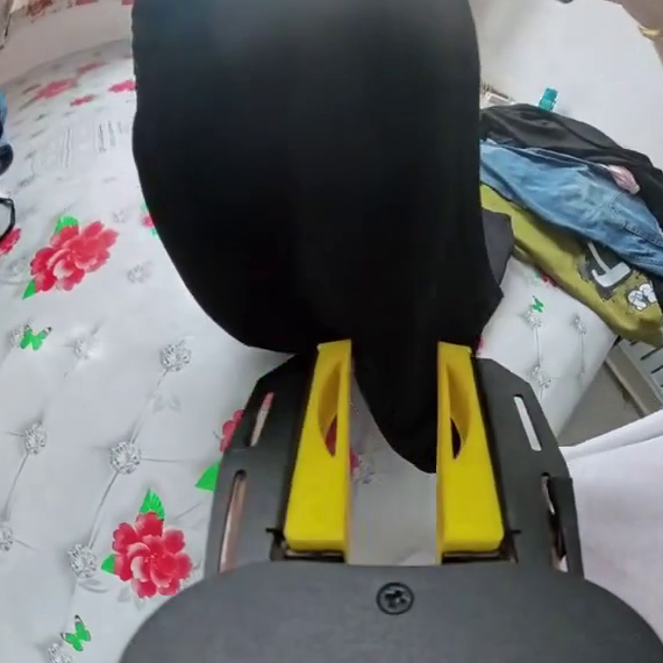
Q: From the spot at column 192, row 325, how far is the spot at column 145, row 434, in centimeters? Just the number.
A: 13.0
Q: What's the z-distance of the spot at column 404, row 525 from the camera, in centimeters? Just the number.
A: 27.5
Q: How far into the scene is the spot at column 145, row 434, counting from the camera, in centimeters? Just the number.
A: 29.6
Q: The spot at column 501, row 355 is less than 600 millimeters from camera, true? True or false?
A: true
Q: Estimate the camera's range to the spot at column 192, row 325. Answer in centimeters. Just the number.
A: 36.6
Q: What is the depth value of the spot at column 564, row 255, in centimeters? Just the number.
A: 57.3
